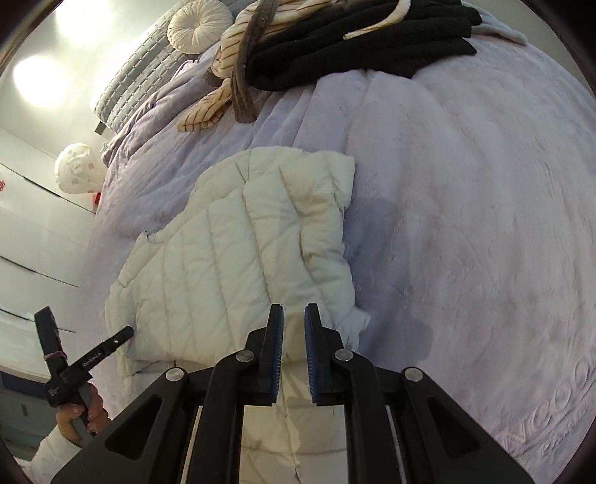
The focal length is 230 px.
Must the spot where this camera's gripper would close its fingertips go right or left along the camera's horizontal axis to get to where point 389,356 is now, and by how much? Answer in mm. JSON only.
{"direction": "right", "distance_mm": 66}

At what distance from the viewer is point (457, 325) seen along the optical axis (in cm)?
11.7

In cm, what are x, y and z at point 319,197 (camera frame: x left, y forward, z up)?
(-2.0, 16.3, 4.1)

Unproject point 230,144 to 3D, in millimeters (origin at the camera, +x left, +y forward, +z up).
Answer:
(98, 330, 176)

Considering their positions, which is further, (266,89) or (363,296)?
(266,89)

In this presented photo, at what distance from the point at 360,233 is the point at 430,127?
0.422 feet

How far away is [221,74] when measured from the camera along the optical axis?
1.011ft

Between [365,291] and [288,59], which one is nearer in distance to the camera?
[365,291]

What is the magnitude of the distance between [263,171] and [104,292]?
599mm

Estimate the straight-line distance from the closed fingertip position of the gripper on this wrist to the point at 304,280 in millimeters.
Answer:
27

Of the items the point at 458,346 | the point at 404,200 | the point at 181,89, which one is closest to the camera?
the point at 458,346

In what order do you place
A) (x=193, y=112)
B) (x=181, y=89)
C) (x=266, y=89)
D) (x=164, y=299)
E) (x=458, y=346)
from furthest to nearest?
(x=181, y=89) > (x=193, y=112) > (x=266, y=89) > (x=164, y=299) > (x=458, y=346)

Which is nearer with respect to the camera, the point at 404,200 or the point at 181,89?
the point at 404,200

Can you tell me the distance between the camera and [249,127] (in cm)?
32.6

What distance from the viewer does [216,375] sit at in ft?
0.20

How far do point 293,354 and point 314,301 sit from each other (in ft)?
0.12

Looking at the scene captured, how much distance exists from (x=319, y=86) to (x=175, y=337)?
0.34 meters

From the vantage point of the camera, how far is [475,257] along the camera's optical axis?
12.0cm

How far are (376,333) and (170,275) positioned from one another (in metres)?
0.19

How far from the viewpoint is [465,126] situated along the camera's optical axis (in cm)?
14.6

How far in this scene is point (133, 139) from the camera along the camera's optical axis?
33.74 inches

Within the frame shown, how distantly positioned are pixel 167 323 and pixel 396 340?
20.2cm

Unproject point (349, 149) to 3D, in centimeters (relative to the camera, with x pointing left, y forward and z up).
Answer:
(-5.5, 19.6, 9.9)

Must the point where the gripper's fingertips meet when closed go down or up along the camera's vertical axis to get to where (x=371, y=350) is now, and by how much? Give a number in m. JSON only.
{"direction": "down", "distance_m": 0.031}

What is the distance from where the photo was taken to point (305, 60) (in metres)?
0.23

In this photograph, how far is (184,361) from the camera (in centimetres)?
18.4

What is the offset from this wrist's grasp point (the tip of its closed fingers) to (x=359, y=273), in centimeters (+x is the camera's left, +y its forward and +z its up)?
(-4.9, 3.5, 2.2)
